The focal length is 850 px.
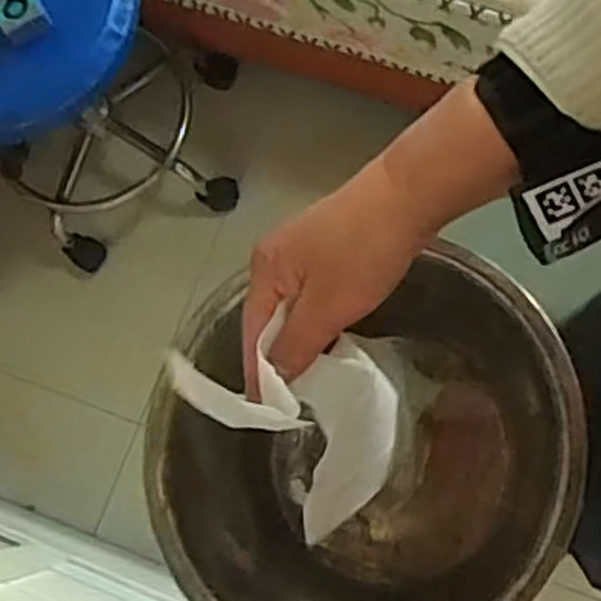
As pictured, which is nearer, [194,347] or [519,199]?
[519,199]

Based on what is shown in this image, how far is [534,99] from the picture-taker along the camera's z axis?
350mm

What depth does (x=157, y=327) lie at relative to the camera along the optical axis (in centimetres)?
143.6

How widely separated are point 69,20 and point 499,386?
71.5 cm

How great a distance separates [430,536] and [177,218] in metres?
0.93

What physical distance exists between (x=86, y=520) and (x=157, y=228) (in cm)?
46.3

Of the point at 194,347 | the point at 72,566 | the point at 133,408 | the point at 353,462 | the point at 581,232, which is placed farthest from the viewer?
the point at 133,408

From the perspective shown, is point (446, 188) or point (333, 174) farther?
point (333, 174)

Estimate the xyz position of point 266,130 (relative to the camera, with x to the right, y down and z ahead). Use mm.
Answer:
(-58, -292, 1458)

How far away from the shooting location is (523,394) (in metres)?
0.58

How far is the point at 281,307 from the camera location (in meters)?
0.40

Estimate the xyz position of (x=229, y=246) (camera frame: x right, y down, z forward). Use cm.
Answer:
(-11.6, -9.1, 143.0)

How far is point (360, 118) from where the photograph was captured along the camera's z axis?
1.45 metres

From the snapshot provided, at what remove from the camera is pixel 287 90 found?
142.2cm

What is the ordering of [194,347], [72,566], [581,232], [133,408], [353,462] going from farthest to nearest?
[133,408], [72,566], [194,347], [353,462], [581,232]

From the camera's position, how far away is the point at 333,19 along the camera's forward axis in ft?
3.51

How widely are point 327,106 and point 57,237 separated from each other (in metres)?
0.49

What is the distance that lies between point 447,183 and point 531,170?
0.04m

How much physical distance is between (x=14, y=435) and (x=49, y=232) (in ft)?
1.07

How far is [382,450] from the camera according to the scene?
498 mm

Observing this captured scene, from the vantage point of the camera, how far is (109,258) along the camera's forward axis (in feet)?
4.63

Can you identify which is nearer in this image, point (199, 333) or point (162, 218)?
point (199, 333)

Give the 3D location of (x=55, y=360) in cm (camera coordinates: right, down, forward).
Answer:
(-39.2, 9.5, 142.2)
